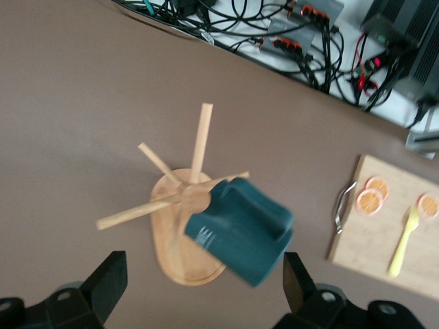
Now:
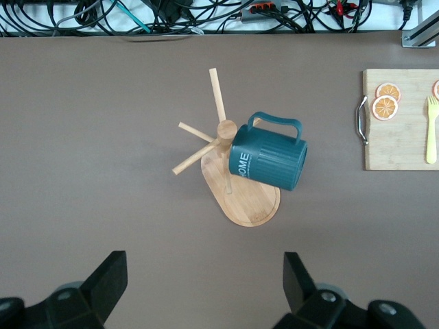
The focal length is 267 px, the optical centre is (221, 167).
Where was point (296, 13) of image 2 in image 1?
[319, 67]
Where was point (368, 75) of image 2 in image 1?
[364, 162]
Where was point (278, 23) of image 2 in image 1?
[297, 69]
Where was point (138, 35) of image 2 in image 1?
[138, 12]
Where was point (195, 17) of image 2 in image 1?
[212, 22]
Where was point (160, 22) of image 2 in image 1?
[169, 9]
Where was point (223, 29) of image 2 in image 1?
[237, 48]
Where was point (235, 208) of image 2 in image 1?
[173, 256]
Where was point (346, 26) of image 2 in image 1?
[360, 101]
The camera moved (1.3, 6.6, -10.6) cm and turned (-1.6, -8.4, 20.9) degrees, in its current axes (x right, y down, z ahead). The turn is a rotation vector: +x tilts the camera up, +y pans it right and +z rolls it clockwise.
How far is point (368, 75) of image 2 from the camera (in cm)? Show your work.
In image 1: (364, 162)
Lens distortion: small
Corrected for the turn = (364, 162) rotated by (1.6, 8.4, -20.9) degrees = (405, 91)
Shift in x = 405 - 368 = 37 px
Pixels from centre = 405 - 221 = 184 px
Depth = (focal length * move right - pixels from centre * move ahead) / shift = (267 * 1.3 - 184 * (-10.6)) / 37 = (347.1 - (-1950.4)) / 37 = 2297.5 / 37 = 62.1 cm
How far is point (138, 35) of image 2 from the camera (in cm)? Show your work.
In image 1: (138, 12)
Lens distortion: small
Corrected for the turn = (138, 12) rotated by (1.6, 8.4, -20.9) degrees = (129, 42)
Shift in x = 129 - 138 = -9 px, too small to triangulate
Estimated depth ≈ 62.3 cm
